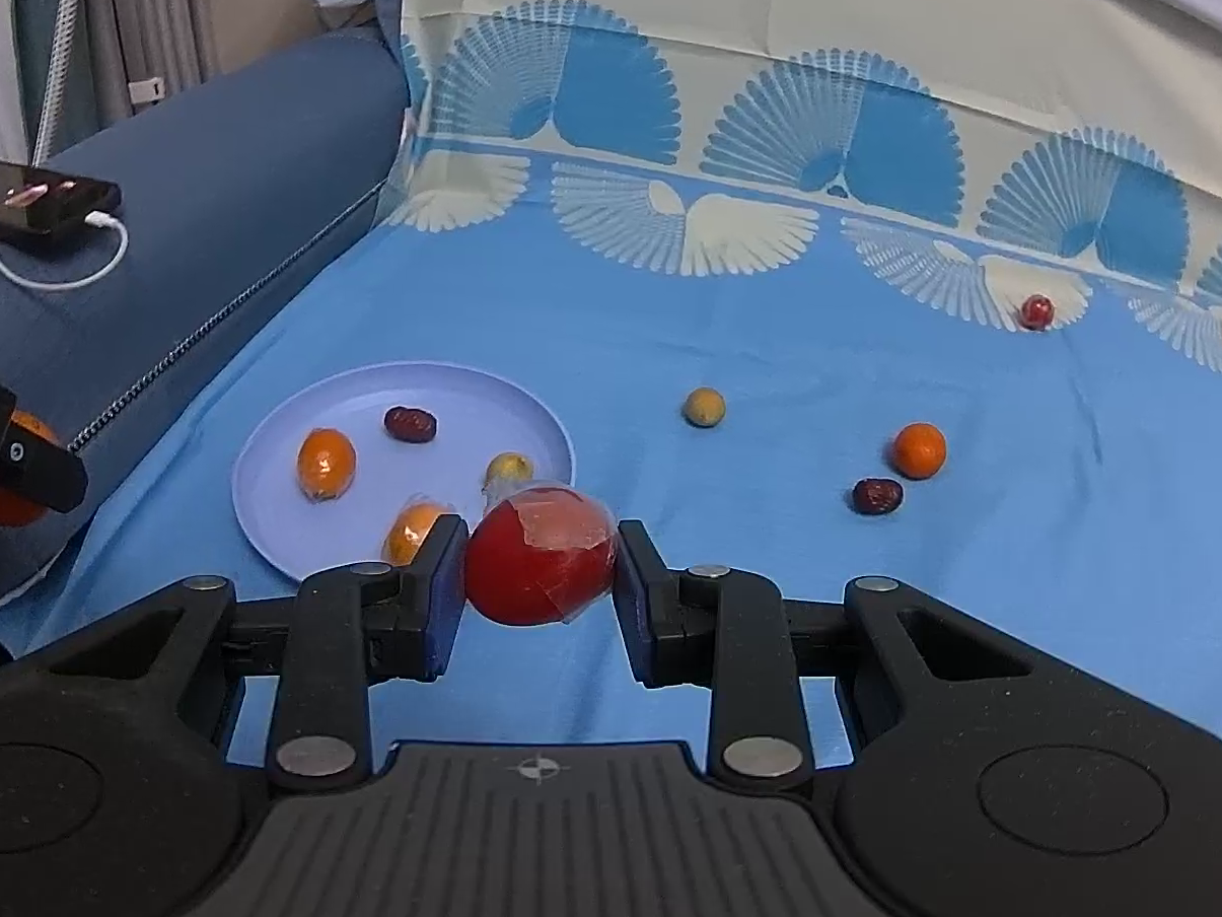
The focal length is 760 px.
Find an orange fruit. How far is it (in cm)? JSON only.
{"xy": [325, 464], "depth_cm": 42.6}
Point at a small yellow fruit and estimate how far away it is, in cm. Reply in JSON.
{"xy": [702, 408], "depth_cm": 49.8}
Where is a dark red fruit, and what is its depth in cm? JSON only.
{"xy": [404, 422], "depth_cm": 47.0}
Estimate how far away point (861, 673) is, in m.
0.080
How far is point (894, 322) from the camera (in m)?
0.595
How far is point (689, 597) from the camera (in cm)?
10.1
